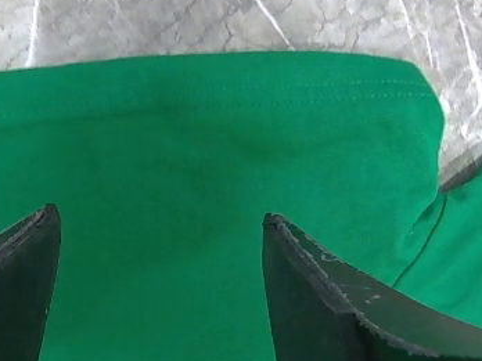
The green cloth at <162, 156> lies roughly 5.0 centimeters from the fingertips.
